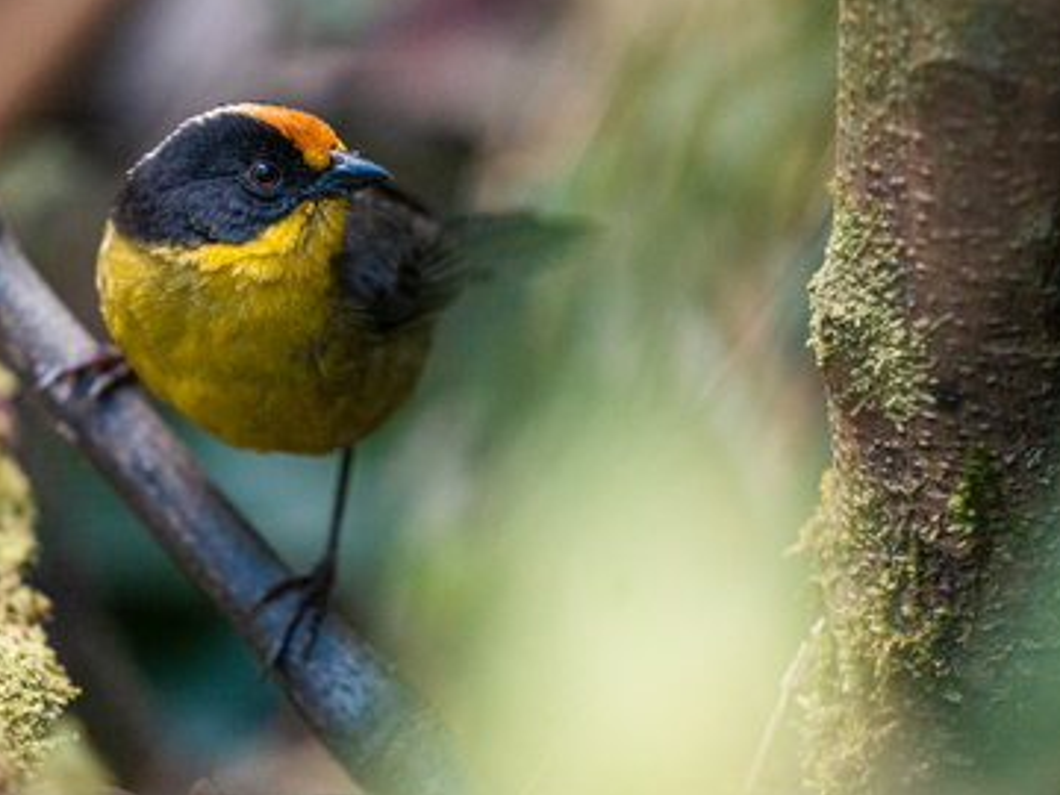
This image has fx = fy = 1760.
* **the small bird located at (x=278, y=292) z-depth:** 27.0 cm
